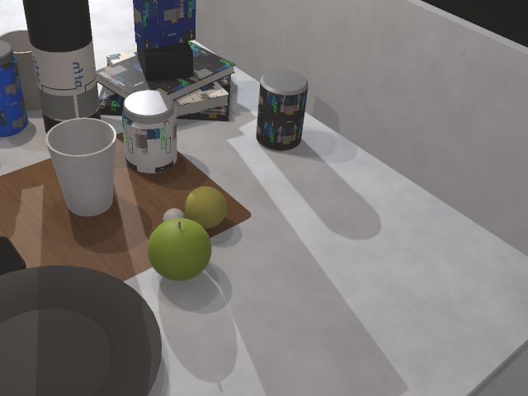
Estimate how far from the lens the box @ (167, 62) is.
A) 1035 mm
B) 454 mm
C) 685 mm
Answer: A
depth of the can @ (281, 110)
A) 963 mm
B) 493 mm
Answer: A
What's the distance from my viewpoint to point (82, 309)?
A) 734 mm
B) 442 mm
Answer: A
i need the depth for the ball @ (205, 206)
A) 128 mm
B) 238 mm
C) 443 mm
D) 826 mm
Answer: D
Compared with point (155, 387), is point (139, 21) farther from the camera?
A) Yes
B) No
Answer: A
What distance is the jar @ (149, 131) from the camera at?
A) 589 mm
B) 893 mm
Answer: B
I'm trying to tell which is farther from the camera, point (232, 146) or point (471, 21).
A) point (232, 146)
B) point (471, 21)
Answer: B
